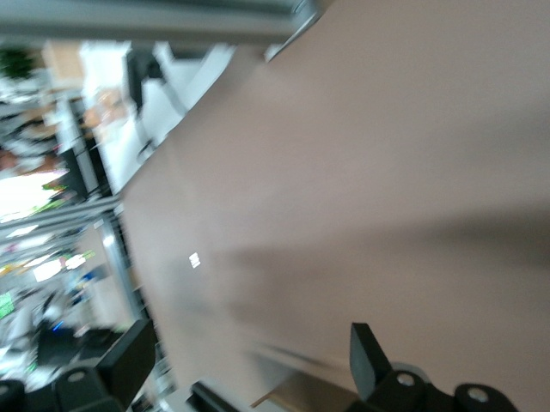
Input: In three-dimensional space, how far apart are the point at [316, 382] and the point at [479, 217], in meters?
Output: 0.382
Input: How far is the point at [458, 171] to the point at [387, 339], in meters?
Output: 0.211
Input: Where along the depth axis is the point at [467, 75], counting from the camera, in meters?
Output: 0.243
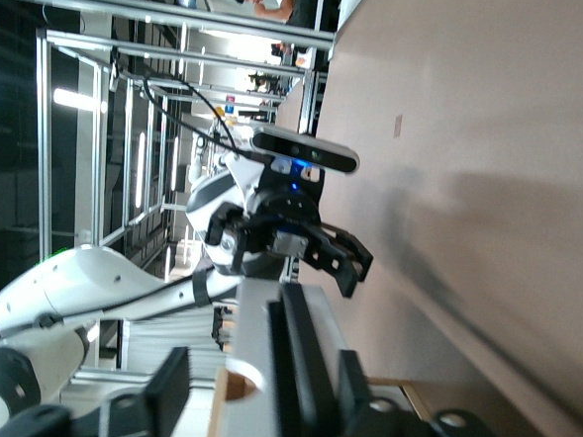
Input: In three-dimensional space, how far apart are the point at [434, 366] and the point at [396, 291], in meters?
Output: 0.122
Input: How far is the point at [569, 334] to the point at [507, 371], in meters?
Output: 0.063
Input: Where along the depth axis is the point at [299, 311], counting from the camera, in meters?
Output: 0.196
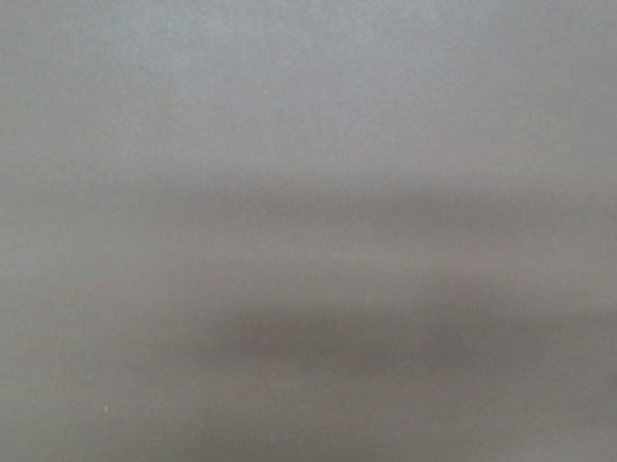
Input: In three-dimensional space, how far apart are the point at [194, 323] and the point at [180, 32], in meters?
Output: 0.204
Input: How far is the point at [271, 158] to the point at [74, 241], in meters?
Output: 0.152
Input: Where along the depth axis is the point at [373, 80], counting from the camera, in meters?
Output: 0.528
